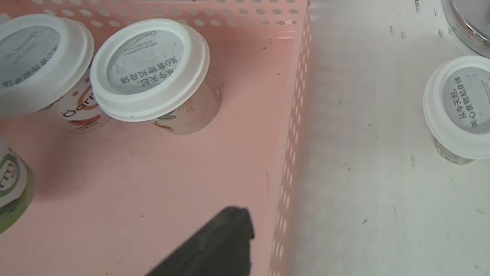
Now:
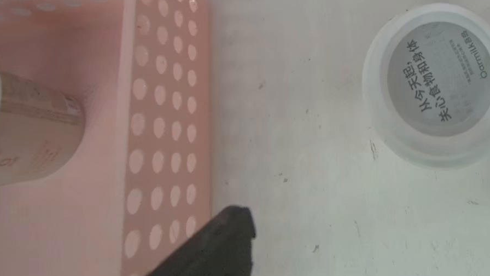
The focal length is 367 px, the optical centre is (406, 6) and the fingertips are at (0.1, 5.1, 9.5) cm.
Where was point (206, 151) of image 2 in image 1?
[301, 136]
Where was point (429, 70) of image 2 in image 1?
[467, 95]
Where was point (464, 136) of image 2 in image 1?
[487, 136]
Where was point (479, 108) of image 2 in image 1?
out of view
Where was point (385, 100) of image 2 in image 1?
[439, 106]
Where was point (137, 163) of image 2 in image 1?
[290, 125]
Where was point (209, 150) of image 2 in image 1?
[302, 137]
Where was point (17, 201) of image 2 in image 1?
[167, 146]
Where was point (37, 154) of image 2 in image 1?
[199, 112]
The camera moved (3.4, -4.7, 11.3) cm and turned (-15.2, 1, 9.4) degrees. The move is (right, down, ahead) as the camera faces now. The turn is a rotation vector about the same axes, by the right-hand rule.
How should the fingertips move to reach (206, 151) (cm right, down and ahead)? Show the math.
Same point in image 1: (301, 136)
Lens distortion: small
With the camera's turn undone = (301, 136) rotated by (15.2, -1, -9.4) degrees = (314, 49)
Disparity in x = 314 − 206 = 108 px
Pixels from centre = 314 − 406 = -92 px
Depth = (focal length × move right − pixels from centre × move ahead) ÷ disparity = (367 × 3.4 − (-92) × 11.3) ÷ 108 = (1247.8 − (-1039.6)) ÷ 108 = 2287.4 ÷ 108 = 21.2 cm
Right of the camera ≈ -11.7 cm
Down from the camera ≈ 7.9 cm
Offset = (right, down, depth) − fingertips = (-11.7, 7.9, 21.2) − (0.1, 5.1, 9.5) = (-11.8, 2.8, 11.7) cm
Would closing now pinch that exact spot? no
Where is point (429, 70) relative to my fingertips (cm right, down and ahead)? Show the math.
Same point in image 1: (467, 95)
Lens distortion: small
With the camera's turn undone = (467, 95) rotated by (15.2, -1, -9.4) degrees = (464, -14)
Disparity in y = -14 − 70 = -84 px
Pixels from centre = -14 − 6 = -20 px
Depth = (focal length × move down − pixels from centre × move ahead) ÷ disparity = (367 × (-4.7) − (-20) × 11.3) ÷ (-84) = (-1724.9 − (-226)) ÷ (-84) = -1498.9 ÷ (-84) = 17.8 cm
Right of the camera ≈ 1.1 cm
Down from the camera ≈ 2.9 cm
Offset = (right, down, depth) − fingertips = (1.1, 2.9, 17.8) − (0.1, 5.1, 9.5) = (1.0, -2.2, 8.3) cm
Would closing now pinch that exact spot? no
